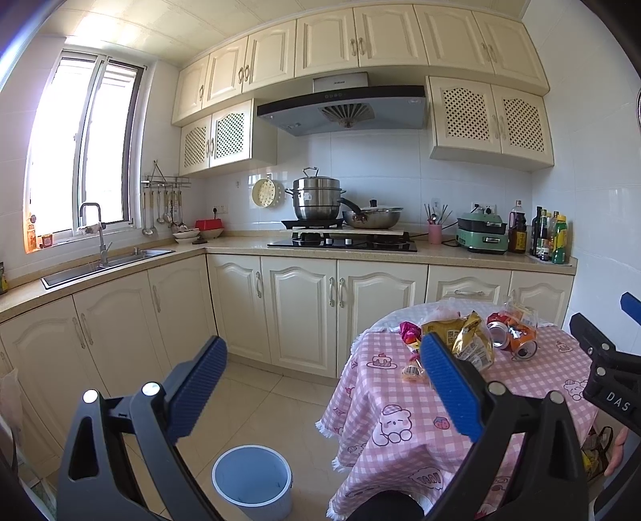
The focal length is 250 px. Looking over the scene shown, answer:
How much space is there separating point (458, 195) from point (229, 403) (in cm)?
183.4

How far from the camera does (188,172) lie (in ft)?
5.371

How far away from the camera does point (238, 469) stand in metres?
0.599

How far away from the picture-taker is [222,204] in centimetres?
195.2

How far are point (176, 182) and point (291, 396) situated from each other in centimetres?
176.8

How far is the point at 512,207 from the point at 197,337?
2.165 metres

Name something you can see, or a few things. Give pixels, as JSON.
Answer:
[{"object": "pale blue bin", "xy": [252, 487]}]

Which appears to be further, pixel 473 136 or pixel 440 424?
pixel 473 136

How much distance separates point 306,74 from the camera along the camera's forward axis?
1.071 metres

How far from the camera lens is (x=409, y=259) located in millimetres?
1000

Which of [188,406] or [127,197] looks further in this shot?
[127,197]

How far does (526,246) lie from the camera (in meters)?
1.048

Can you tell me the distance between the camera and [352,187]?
1569 millimetres

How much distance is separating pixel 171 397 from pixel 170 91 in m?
2.316

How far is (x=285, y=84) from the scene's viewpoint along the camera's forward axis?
46.00 inches

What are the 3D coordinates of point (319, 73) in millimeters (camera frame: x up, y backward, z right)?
(1081, -1057, -16)

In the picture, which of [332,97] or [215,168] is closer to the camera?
[332,97]

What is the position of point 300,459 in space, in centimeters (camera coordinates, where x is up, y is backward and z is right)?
(-80.8, -80.8, -9.3)
